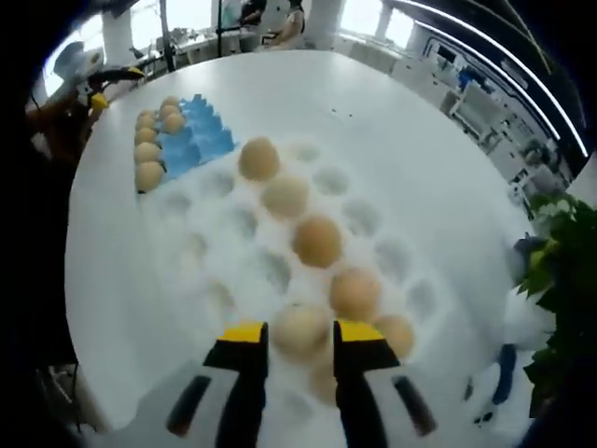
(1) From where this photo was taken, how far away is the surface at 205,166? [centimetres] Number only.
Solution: 19.1
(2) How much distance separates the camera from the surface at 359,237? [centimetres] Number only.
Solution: 17.4
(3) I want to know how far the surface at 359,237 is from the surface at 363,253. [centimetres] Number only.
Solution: 1.6
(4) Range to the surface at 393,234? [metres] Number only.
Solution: 0.185
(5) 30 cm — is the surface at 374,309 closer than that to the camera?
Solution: yes
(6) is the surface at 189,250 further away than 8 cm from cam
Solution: yes
